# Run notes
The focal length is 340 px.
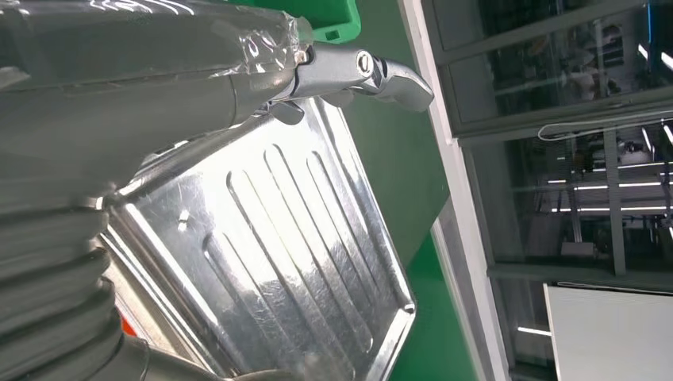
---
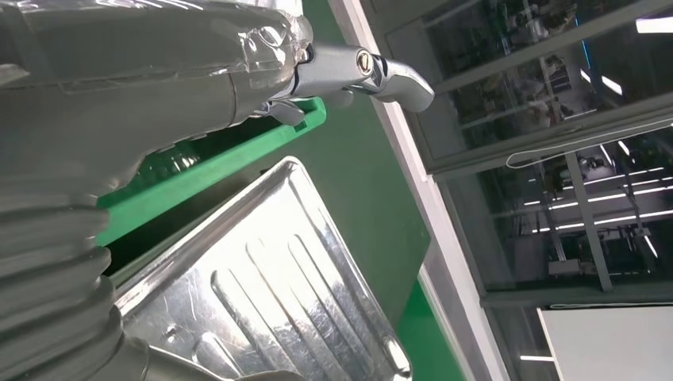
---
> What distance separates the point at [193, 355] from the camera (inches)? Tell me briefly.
About 8.3 inches.
